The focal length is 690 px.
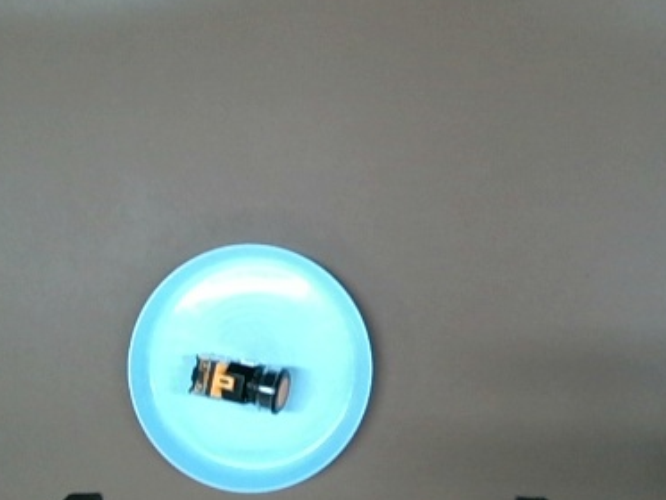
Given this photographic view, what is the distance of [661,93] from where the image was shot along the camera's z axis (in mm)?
525

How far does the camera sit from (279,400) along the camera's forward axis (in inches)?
19.84

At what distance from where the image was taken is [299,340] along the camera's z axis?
1.742 feet

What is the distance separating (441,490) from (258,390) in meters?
0.160

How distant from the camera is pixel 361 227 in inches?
21.21

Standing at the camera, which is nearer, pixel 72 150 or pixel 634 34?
pixel 634 34

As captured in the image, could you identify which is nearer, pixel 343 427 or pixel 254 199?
pixel 343 427

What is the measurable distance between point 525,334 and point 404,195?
14.1 centimetres

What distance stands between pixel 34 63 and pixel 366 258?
0.315 meters

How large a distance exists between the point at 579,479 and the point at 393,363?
164mm

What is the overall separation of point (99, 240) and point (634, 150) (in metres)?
0.424

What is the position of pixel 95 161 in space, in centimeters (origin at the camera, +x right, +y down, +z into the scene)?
(-19.0, -7.1, 56.2)

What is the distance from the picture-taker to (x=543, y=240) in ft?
1.722

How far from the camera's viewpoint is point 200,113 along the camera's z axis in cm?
55.7

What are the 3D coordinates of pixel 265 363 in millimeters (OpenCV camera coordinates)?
(-52, 87, 532)

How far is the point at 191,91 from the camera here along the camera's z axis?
560 mm

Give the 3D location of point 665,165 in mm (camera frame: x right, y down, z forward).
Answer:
(253, -65, 521)

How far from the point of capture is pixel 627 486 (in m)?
0.504

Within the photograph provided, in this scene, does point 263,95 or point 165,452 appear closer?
point 165,452

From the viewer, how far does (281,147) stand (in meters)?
0.549

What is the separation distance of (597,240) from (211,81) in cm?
32.6
